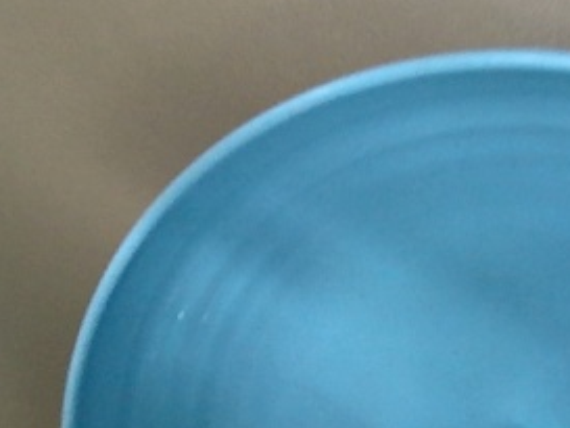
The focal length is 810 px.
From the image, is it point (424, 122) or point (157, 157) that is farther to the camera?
point (157, 157)

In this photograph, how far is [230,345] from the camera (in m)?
0.181

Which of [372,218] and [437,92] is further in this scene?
[372,218]

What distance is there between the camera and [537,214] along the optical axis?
5.98 inches

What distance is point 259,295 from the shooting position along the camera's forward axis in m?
0.176

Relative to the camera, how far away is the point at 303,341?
0.584ft

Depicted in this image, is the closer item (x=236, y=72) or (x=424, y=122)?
(x=424, y=122)

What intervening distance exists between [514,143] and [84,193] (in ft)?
0.340

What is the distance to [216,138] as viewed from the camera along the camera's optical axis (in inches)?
7.28

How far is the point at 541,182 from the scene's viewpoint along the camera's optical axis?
0.489ft

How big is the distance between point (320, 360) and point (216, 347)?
2.3 cm

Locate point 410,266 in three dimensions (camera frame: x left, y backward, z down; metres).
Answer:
(-0.026, -0.165, 0.011)

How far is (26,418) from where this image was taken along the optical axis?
223 mm

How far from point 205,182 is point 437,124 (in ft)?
0.145

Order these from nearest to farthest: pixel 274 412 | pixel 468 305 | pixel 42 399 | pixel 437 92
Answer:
pixel 437 92 < pixel 468 305 < pixel 274 412 < pixel 42 399

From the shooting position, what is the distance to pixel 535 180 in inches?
5.88

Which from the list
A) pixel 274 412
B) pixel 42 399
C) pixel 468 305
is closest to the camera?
pixel 468 305

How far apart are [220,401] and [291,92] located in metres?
0.070

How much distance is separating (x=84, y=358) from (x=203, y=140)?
5.3 centimetres

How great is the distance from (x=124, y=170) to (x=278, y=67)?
0.045m

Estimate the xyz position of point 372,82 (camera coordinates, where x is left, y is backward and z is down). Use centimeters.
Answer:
(-1.5, -13.6, -2.2)

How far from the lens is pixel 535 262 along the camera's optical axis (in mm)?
155

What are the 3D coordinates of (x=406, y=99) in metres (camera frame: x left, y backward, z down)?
(-0.021, -0.143, -0.020)
